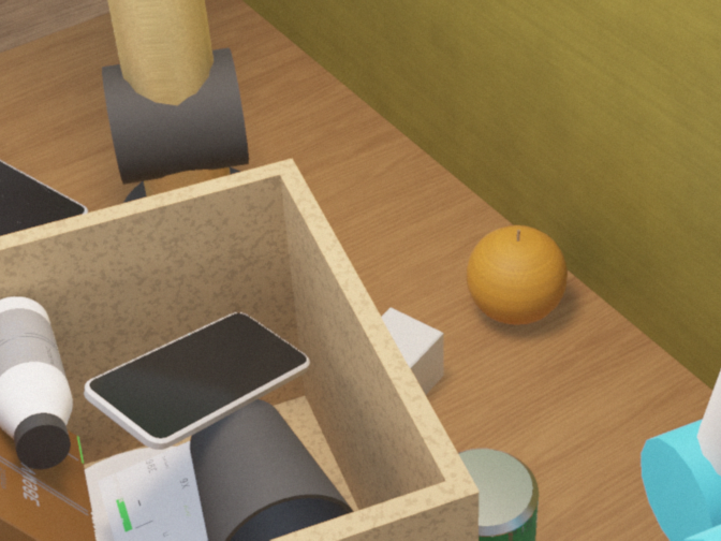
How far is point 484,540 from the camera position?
0.789 metres

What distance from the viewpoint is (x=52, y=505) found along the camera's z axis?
0.749m

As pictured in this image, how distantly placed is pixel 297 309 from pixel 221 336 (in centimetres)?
9.5

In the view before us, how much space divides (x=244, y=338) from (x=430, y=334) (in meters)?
0.182

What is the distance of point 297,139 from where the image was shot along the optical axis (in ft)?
4.169

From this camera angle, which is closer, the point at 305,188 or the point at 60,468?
the point at 60,468

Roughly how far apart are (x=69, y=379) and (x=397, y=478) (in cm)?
26.4

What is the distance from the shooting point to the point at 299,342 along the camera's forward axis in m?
0.984

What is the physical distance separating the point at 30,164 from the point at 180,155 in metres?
0.265

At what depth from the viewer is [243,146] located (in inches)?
41.87

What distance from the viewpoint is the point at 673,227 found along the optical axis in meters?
0.971

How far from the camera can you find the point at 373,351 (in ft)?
2.505

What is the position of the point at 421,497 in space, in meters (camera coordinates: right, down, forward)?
(0.031, 0.115, 0.682)

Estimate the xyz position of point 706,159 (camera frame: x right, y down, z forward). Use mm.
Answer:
(235, -75, 908)

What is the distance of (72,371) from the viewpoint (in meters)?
0.925

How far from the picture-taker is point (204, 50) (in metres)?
1.036

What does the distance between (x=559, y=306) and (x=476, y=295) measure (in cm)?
8.1

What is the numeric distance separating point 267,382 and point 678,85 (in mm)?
340

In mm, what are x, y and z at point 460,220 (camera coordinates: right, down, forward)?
(88, -44, 1173)
